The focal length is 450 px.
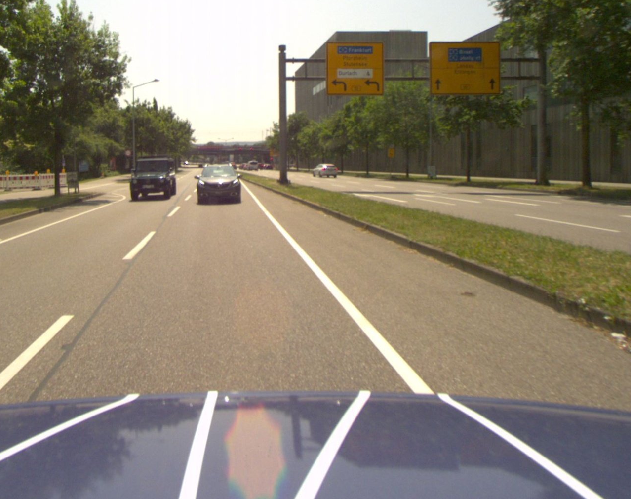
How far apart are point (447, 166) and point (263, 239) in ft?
148

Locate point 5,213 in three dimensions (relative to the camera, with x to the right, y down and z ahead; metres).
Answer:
(-10.34, -1.01, 13.19)

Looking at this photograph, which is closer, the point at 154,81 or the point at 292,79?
the point at 292,79

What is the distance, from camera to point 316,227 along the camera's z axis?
1135 cm

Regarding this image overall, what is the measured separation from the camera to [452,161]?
50.5 m

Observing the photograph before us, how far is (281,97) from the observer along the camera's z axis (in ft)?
78.7

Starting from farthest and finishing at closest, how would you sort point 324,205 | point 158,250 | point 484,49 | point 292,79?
1. point 484,49
2. point 292,79
3. point 324,205
4. point 158,250

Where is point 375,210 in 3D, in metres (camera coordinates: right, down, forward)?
(1.47, -1.10, 12.86)

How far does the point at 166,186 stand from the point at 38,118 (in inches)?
265

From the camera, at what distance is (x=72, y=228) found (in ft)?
36.7

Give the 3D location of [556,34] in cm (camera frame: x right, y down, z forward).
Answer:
(1101, -1023, 2287)

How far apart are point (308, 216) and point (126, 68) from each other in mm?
13399

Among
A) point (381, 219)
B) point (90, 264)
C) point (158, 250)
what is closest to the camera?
point (90, 264)

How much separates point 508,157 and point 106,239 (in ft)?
129

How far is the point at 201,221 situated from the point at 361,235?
15.8 feet

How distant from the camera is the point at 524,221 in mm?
13218

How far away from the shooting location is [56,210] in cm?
1522

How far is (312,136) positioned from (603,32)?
53.1 metres

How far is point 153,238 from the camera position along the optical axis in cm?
973

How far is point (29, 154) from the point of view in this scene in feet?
141

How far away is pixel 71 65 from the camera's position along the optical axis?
16.9 m

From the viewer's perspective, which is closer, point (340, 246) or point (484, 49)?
point (340, 246)

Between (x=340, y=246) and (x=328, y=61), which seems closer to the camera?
(x=340, y=246)
